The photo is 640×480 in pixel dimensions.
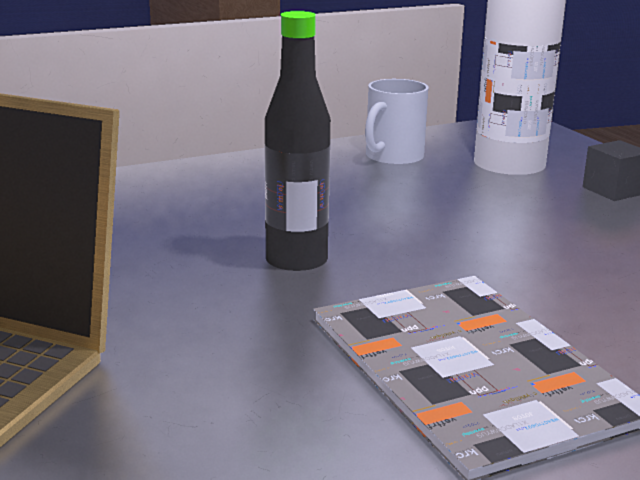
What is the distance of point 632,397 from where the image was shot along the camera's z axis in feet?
2.216

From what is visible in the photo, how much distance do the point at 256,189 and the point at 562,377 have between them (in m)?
0.480

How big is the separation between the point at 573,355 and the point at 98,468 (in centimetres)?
36.3

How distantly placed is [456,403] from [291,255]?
0.264 meters

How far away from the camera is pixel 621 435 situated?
649 millimetres

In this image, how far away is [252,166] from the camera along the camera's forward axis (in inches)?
45.14

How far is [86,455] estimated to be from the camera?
621 mm

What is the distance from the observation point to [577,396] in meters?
0.675

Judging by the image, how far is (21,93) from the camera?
126.1 centimetres

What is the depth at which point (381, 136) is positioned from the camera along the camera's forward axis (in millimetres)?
1156

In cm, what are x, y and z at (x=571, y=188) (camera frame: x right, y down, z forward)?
(29.1, -6.0, 109.5)

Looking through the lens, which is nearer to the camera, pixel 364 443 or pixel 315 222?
pixel 364 443

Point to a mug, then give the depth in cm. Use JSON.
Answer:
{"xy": [396, 120], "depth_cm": 114.2}

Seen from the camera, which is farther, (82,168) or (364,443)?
(82,168)

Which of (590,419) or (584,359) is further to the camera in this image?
(584,359)

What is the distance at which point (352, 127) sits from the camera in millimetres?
1505

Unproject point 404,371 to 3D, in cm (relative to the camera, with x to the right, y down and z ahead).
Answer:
(6.3, 9.8, 70.2)

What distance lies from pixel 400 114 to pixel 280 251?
13.18 inches
